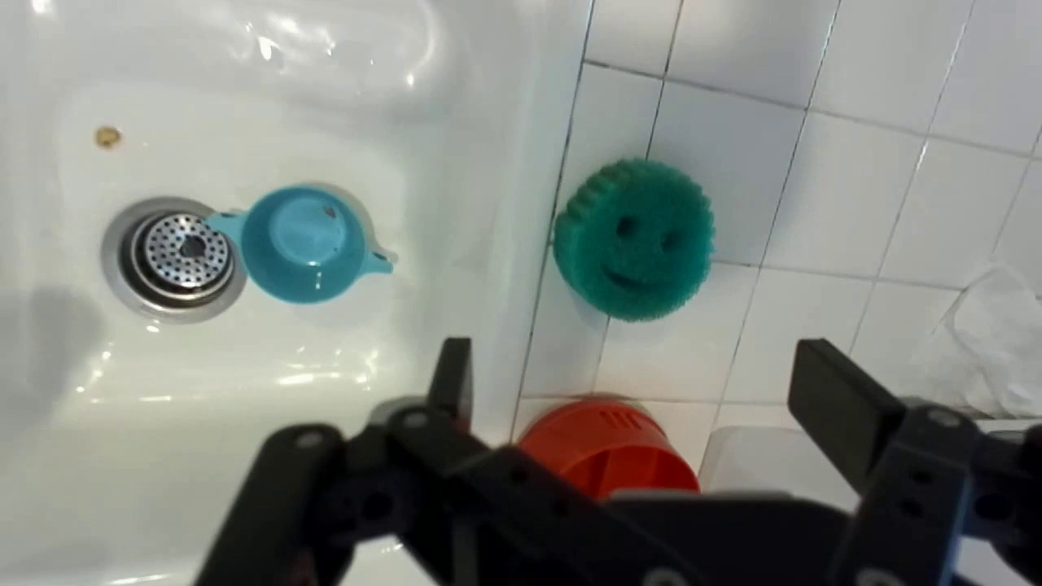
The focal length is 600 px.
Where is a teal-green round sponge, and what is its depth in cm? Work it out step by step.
Pixel: (638, 240)
Opposite edges: (592, 306), (681, 172)
Size in the image = √((681 - 592)² + (306 - 172)²) = 161 px
Physical size ≈ 9.5 cm
Distance = focal length · physical size / size in the image = 600 · 9.5 / 161 = 35.4 cm
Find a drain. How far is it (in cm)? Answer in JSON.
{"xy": [184, 251], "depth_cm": 51.2}
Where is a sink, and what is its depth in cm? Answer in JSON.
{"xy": [326, 374], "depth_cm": 57.8}
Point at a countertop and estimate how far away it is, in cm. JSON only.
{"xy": [846, 211], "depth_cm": 43.5}
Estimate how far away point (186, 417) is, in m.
0.541
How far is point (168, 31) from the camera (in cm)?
45.0
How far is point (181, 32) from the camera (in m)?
0.453
